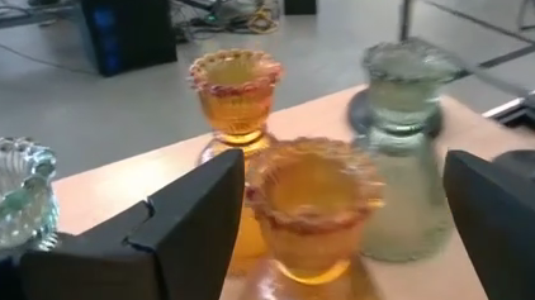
> How much should the claw move across and up or down to aim at the amber holders at x=308, y=204 in centimeters?
left by 1.0 cm / down by 1.7 cm
> Is the amber holders at x=308, y=204 still farther away than 2 cm along the line the tool tip is pointing? (yes/no)
no
> If the jaws kept going straight ahead, would they pass within 2 cm of the green holders at x=403, y=161? (yes/no)
no
